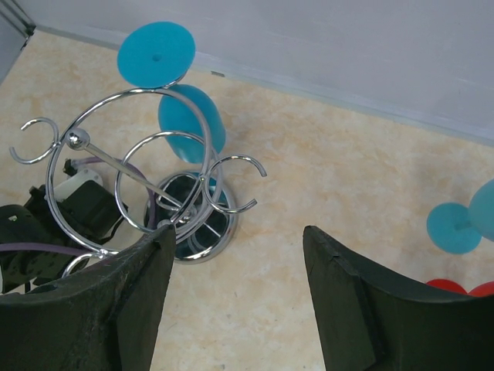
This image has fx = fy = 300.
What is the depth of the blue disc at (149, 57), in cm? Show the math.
True size ≈ 7.3 cm
Edges: (120, 72), (192, 36)
Size in pixels = √((192 − 120)² + (72 − 36)²) = 80 px
Distance from the camera = focal length × true size / size in pixels = 300 × 7.3 / 80 = 27.4 cm
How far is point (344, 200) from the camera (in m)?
0.463
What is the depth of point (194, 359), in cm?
42.2
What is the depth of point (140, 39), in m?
0.284
